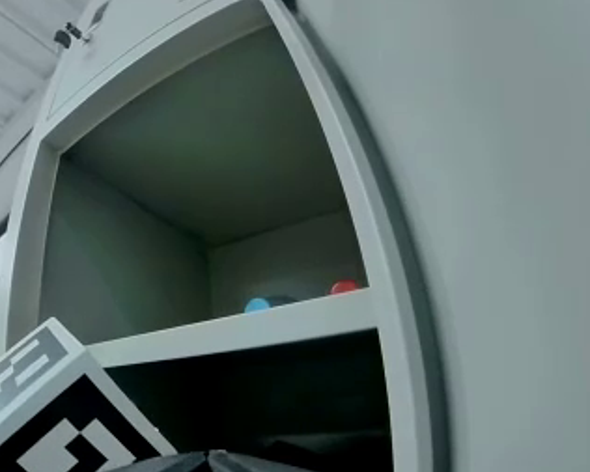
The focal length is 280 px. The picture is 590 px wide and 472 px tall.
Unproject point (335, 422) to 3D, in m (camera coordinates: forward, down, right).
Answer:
(0.413, 0.300, 0.084)

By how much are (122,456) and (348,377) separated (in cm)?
42.5

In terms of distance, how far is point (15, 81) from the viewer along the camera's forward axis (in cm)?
117.6

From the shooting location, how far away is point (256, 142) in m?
0.348

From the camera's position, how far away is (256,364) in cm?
47.5

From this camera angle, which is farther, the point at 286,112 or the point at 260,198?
the point at 260,198

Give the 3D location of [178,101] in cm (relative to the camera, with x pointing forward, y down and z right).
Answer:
(25.7, -13.5, -10.3)

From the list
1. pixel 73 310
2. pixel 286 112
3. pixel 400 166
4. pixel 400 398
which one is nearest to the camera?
pixel 400 398

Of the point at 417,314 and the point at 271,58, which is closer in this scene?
the point at 417,314

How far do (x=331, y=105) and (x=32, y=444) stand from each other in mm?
178

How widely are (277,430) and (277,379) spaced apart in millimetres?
92

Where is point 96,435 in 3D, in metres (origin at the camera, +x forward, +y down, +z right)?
(0.070, 0.074, -0.073)

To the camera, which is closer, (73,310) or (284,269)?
(73,310)

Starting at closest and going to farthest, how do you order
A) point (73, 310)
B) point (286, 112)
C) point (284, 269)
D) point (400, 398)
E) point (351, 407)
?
point (400, 398) → point (73, 310) → point (286, 112) → point (351, 407) → point (284, 269)

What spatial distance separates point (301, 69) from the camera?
0.462 ft

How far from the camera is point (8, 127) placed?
52.64 inches

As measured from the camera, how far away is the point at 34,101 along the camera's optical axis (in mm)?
1306

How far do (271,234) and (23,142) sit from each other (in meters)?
1.977

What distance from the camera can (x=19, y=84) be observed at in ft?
3.952

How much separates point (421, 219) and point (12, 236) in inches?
11.42

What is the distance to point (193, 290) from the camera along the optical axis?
1.589ft

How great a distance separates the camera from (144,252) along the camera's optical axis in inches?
14.61

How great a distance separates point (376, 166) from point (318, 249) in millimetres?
435
